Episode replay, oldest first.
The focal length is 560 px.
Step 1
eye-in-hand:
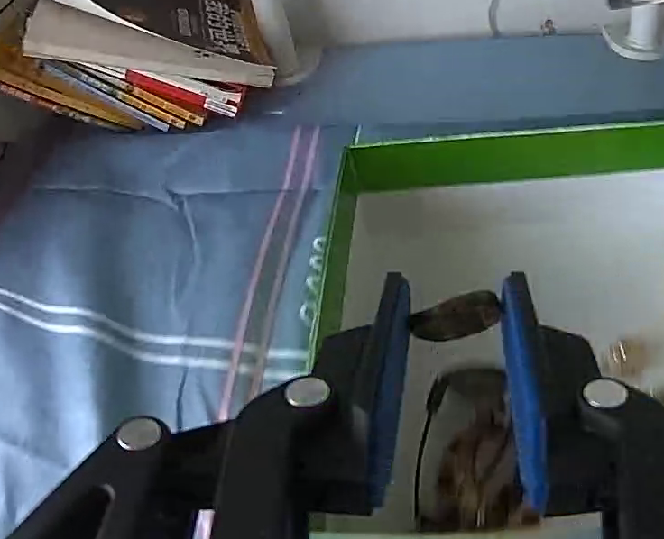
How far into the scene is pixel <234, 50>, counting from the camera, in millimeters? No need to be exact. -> 441 mm
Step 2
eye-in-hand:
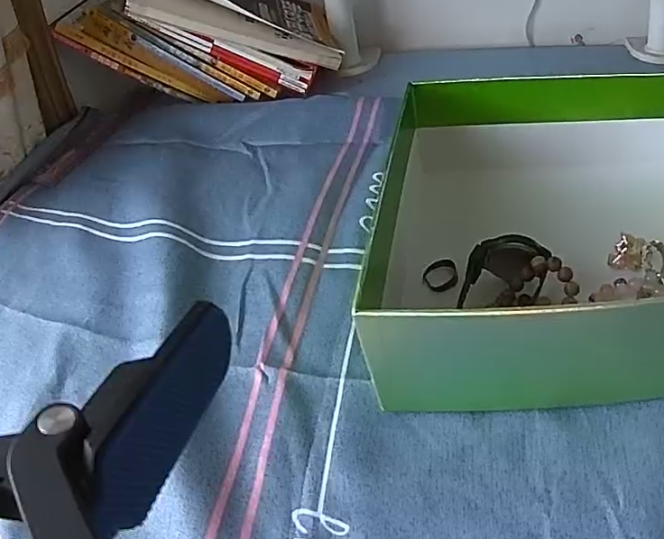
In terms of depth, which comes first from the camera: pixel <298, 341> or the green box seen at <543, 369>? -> the green box seen at <543, 369>
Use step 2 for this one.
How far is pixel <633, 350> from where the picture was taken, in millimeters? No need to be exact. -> 201 mm
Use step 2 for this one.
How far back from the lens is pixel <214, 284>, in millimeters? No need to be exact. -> 355 mm
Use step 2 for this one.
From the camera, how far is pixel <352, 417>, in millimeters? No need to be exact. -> 265 mm
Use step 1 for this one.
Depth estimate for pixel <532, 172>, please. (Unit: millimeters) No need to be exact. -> 289 mm
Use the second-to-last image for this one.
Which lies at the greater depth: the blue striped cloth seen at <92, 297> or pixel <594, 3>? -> pixel <594, 3>
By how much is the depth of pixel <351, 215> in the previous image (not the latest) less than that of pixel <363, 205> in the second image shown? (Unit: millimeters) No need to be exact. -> 85 mm
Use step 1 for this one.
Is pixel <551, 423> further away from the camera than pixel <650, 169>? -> no
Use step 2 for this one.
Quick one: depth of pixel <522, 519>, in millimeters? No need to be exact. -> 207 mm
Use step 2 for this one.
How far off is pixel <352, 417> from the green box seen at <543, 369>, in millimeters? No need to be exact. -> 95 mm
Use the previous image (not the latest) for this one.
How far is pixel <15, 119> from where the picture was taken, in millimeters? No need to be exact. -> 510 mm
